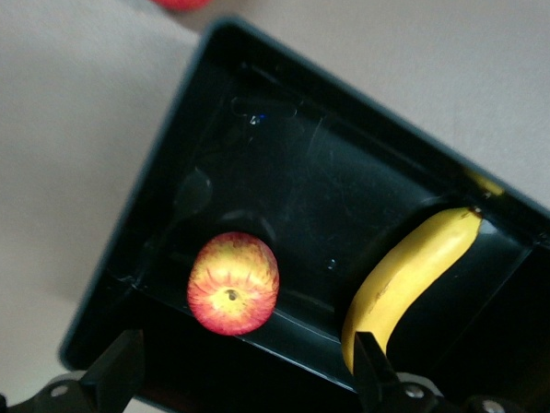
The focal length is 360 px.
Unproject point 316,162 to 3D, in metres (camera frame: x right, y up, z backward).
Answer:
(0.034, 0.036, -0.297)

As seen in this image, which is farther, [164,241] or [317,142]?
[164,241]

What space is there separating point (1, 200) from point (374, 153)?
321mm

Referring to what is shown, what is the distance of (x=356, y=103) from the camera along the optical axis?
20.6 cm

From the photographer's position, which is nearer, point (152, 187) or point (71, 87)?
point (152, 187)

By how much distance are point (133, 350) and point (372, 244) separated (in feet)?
0.756

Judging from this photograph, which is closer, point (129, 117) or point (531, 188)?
point (129, 117)

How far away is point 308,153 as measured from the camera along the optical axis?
0.969 ft

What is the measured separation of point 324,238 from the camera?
315 mm

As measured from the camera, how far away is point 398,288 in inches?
11.25

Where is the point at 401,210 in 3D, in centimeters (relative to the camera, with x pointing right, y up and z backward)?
(10.9, -0.4, -31.0)

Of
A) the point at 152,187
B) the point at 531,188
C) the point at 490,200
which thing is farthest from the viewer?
the point at 531,188

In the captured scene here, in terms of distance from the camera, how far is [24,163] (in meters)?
0.295

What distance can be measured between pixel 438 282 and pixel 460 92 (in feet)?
0.545

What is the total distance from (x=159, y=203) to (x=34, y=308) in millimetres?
174

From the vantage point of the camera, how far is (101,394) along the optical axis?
11.2 cm

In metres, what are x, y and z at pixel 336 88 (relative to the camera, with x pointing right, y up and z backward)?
(0.034, 0.064, -0.196)

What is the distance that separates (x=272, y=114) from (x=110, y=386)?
222 mm

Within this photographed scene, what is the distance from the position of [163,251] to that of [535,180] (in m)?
0.329

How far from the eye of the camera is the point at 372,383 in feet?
0.395

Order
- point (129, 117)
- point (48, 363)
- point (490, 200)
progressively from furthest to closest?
point (48, 363) > point (129, 117) > point (490, 200)

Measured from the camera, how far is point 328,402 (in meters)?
0.329

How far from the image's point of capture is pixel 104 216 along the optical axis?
12.17 inches
